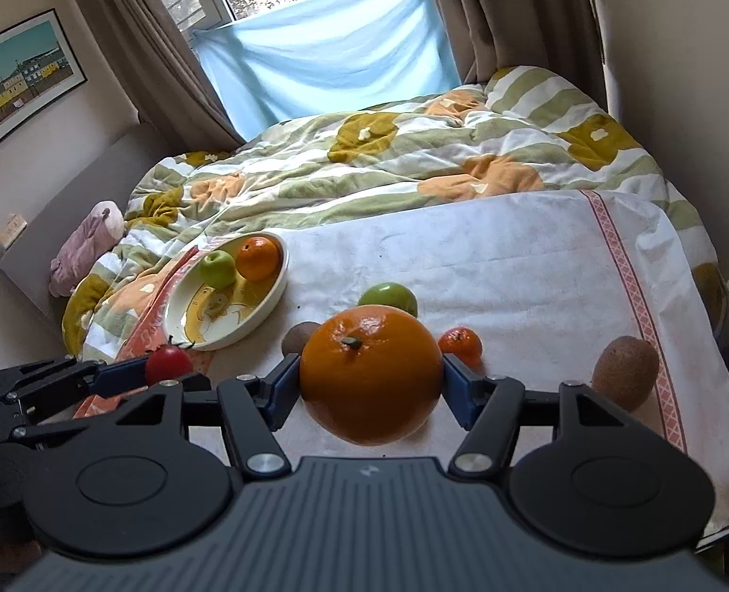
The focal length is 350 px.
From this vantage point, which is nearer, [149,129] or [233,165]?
[233,165]

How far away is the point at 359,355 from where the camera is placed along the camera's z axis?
118 millimetres

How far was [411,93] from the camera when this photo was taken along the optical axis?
4.594 feet

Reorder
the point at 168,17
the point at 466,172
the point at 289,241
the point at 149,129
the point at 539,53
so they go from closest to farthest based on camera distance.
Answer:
1. the point at 289,241
2. the point at 466,172
3. the point at 539,53
4. the point at 168,17
5. the point at 149,129

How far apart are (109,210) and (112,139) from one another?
25.23 inches

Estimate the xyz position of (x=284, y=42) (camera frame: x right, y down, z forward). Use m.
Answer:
(-0.374, -1.155, 1.287)

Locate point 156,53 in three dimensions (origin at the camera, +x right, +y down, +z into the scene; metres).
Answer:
(-0.985, -1.118, 1.142)

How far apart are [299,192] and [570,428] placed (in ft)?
3.209

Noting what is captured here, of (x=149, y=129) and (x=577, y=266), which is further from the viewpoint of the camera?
(x=149, y=129)

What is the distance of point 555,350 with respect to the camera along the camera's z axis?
0.862 feet

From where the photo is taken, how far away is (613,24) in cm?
69.9

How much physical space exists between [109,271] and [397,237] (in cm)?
105.4

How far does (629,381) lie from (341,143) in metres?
1.070

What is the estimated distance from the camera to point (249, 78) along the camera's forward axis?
1434 mm

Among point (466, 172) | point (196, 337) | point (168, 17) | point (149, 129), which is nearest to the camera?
point (196, 337)

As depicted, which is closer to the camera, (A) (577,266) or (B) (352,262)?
(A) (577,266)

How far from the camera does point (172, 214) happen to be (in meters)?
1.130

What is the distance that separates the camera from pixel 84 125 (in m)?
1.129

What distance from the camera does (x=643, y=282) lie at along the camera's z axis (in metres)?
0.261

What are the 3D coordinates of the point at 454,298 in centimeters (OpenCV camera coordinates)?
(8.8, 0.2, 33.7)

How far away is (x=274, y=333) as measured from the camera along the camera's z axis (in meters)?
0.387

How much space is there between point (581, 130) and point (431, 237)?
2.290ft

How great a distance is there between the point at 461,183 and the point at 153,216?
3.608 feet
